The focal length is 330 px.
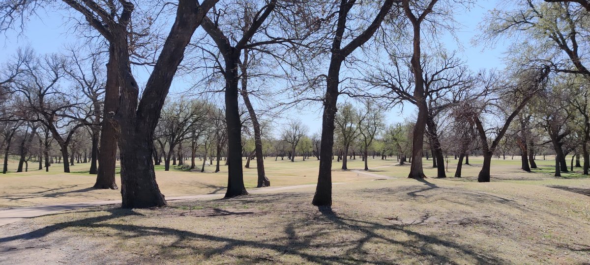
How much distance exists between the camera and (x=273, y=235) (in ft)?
19.4

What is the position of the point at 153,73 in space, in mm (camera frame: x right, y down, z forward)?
(-3577, -1499, 8406)

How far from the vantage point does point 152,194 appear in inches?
334

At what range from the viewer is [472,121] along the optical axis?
18750 millimetres

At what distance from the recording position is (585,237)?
7.90 metres

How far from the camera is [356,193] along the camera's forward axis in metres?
12.1

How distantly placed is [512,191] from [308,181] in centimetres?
1902

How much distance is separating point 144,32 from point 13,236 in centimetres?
758

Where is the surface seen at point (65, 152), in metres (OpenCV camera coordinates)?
(-22.70, 2.02, 32.88)

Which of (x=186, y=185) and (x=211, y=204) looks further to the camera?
(x=186, y=185)

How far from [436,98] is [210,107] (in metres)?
17.2

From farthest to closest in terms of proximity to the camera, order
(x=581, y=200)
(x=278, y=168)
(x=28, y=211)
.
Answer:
(x=278, y=168) → (x=581, y=200) → (x=28, y=211)

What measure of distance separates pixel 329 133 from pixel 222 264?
5.53 meters

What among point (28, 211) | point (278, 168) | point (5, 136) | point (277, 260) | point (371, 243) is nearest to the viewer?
point (277, 260)

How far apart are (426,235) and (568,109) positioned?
103 ft

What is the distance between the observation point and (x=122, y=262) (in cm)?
425

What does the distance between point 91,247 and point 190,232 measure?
1500mm

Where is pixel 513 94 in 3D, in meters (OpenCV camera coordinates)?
(11.50, -2.01, 17.48)

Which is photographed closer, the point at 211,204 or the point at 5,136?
the point at 211,204

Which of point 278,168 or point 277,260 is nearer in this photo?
point 277,260

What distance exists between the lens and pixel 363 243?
5.74 m

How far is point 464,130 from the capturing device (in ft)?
63.9

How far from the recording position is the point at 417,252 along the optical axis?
549cm
